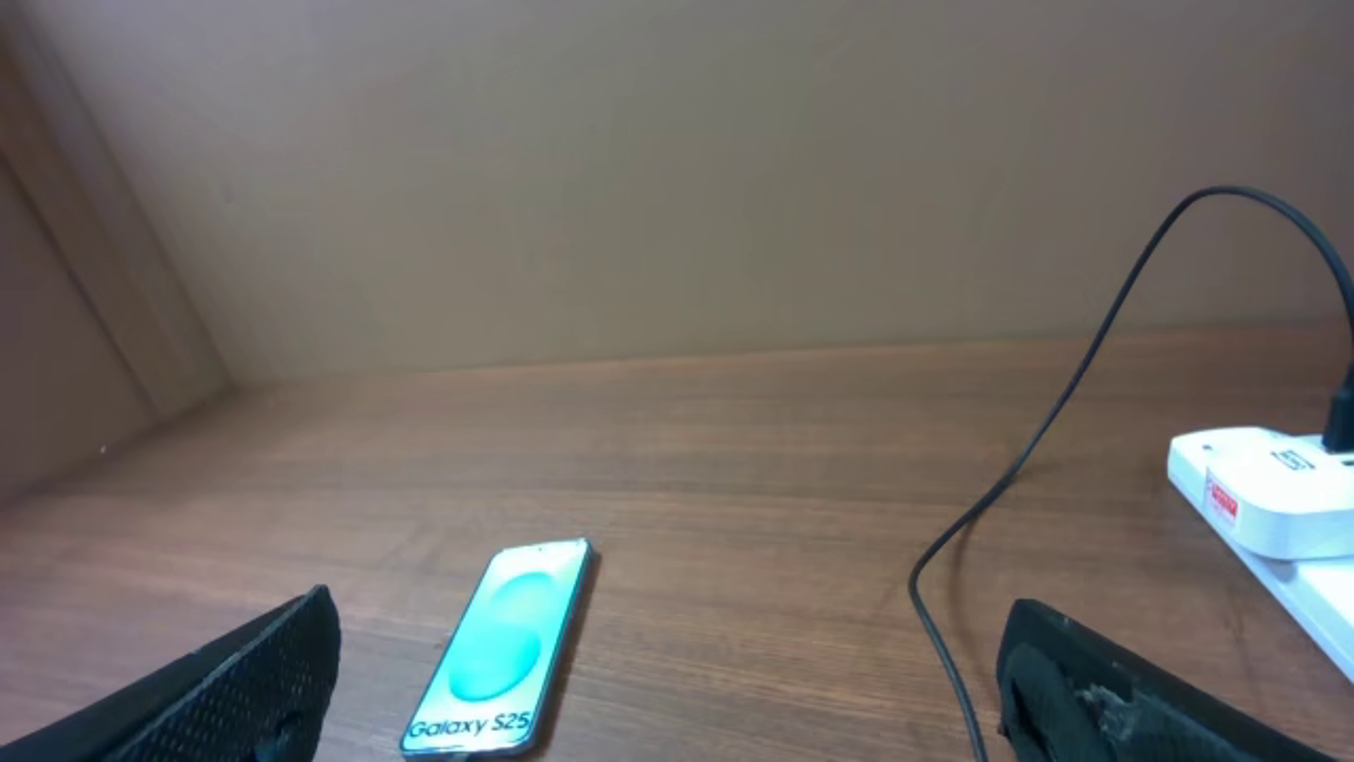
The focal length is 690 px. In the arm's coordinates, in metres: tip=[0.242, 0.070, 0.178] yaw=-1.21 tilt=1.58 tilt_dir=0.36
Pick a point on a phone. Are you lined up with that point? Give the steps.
Phone: at (477, 716)
Spot straight below the gripper: below the picture
Gap right in the picture ≈ -0.137 m
Gap up in the picture ≈ 0.155 m
Picture right, in the arm's axes = (cos(yaw), sin(yaw)) = (cos(-1.21), sin(-1.21)) = (0.353, -0.936)
Picture up, in the arm's axes = (-sin(yaw), cos(yaw)) = (0.936, 0.353)
Move = gap right · picture right + gap up · picture up = -0.137 · (0.353, -0.936) + 0.155 · (0.936, 0.353) = (0.097, 0.183) m
New position = tip + move = (0.242, 0.070) + (0.097, 0.183) = (0.339, 0.253) m
Length of the move = √(0.097² + 0.183²) = 0.207 m
Lined up (within 0.02 m)? 0.207 ≥ 0.02, so no
